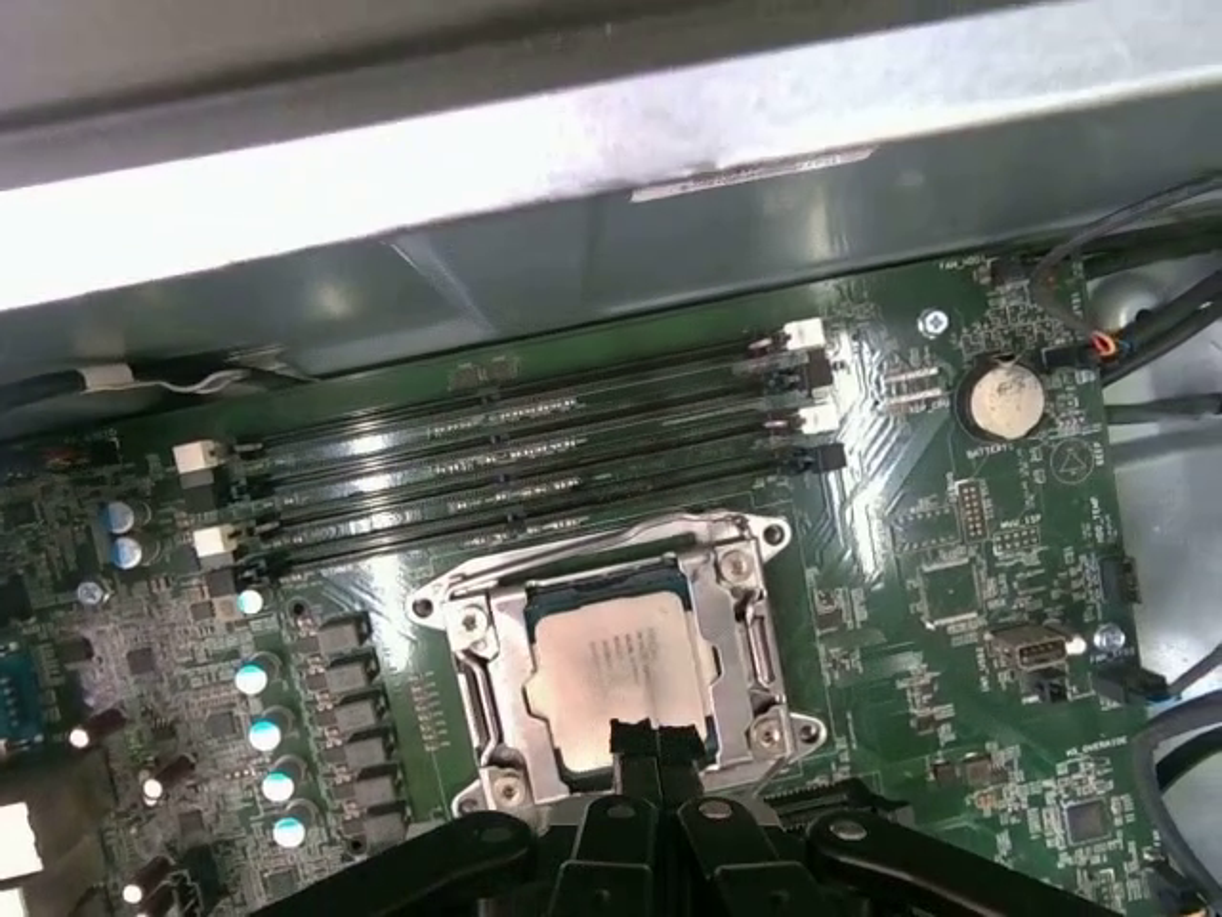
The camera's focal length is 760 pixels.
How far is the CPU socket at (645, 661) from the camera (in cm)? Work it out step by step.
Physical span ≈ 8.3 cm
Edges: (462, 693), (774, 639)
Span in pixels = √((774 - 462)² + (693 - 639)²) = 317 px
Depth = focal length · physical span / span in pixels = 760 · 8.3 / 317 = 19.9 cm
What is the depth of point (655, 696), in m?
0.196
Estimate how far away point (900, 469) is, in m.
0.204
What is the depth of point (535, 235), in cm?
9.7
